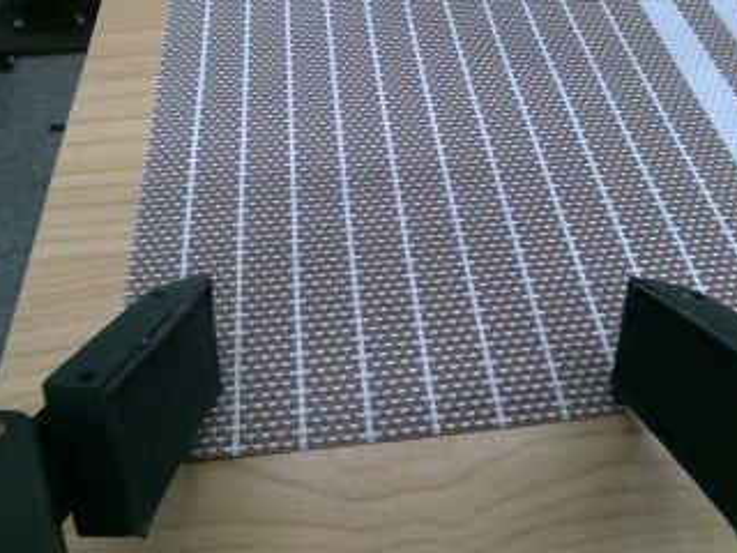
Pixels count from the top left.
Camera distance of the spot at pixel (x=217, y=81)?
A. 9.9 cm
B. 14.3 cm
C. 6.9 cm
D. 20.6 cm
B. 14.3 cm
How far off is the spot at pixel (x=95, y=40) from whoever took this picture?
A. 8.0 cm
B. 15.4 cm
B. 15.4 cm
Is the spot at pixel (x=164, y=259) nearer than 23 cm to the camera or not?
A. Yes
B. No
A. Yes
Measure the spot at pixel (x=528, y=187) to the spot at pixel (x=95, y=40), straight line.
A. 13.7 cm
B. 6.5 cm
A. 13.7 cm
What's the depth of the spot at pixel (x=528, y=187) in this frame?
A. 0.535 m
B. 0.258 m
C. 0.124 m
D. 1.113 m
C. 0.124 m
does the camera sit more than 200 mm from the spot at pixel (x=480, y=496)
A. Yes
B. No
B. No
